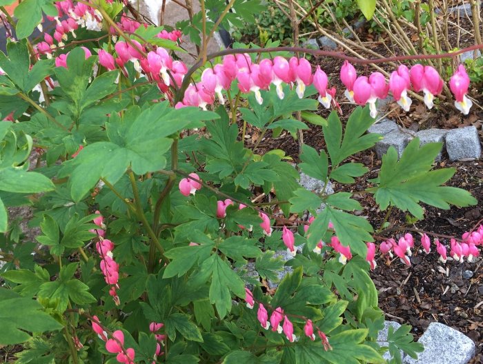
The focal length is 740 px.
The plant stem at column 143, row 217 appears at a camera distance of 58.0 centimeters.
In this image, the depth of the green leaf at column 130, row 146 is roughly 46.5 centimeters.
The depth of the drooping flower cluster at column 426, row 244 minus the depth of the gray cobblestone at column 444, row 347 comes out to -14.5 centimeters.
